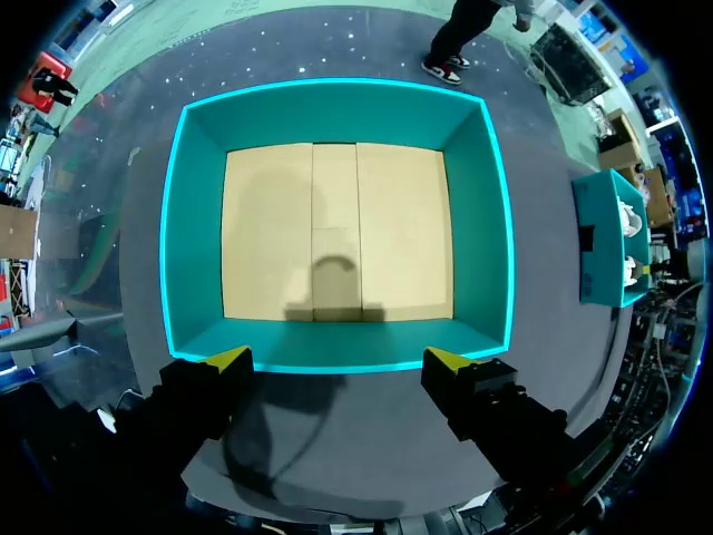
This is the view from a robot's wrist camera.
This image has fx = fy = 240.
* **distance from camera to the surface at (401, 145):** 33.1 centimetres.
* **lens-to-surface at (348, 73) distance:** 32.7 centimetres.
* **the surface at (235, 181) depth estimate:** 32.4 centimetres.
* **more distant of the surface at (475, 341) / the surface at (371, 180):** The surface at (371, 180).
